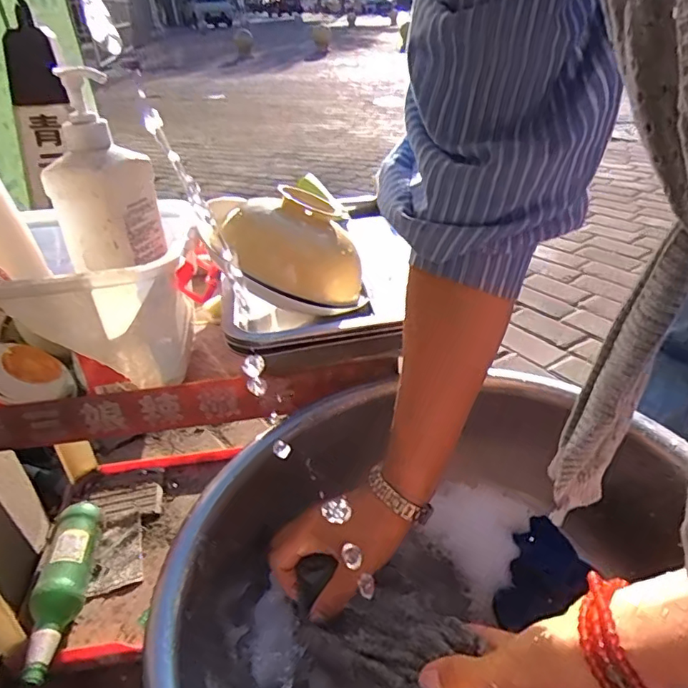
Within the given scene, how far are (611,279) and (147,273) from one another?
1.364m

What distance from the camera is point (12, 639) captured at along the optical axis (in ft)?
2.264

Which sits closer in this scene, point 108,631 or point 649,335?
point 649,335

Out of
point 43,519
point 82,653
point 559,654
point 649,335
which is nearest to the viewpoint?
point 649,335

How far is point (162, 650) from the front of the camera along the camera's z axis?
0.333m

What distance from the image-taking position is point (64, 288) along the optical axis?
439 millimetres

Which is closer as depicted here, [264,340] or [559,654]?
[559,654]

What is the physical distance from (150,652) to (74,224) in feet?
1.291

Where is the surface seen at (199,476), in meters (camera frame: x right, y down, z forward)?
(-0.268, 0.246, 1.002)

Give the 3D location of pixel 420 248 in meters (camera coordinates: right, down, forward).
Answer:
(0.047, -0.058, 0.328)

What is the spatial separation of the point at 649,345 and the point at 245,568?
1.185 ft

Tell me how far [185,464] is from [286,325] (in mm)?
577

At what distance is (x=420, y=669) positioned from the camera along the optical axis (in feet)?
1.052

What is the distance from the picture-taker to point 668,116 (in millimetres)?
158

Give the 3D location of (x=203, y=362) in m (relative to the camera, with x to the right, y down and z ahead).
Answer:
(-0.155, 0.020, 0.597)

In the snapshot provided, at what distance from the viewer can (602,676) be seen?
0.808ft

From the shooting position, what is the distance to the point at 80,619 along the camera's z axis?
0.778 m

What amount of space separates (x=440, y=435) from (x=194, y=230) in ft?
1.027

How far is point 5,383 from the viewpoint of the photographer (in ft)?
1.625

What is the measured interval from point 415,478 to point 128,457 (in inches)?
32.15

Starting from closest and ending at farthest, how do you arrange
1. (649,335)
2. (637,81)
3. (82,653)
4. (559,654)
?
(637,81), (649,335), (559,654), (82,653)

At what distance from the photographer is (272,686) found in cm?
40.4
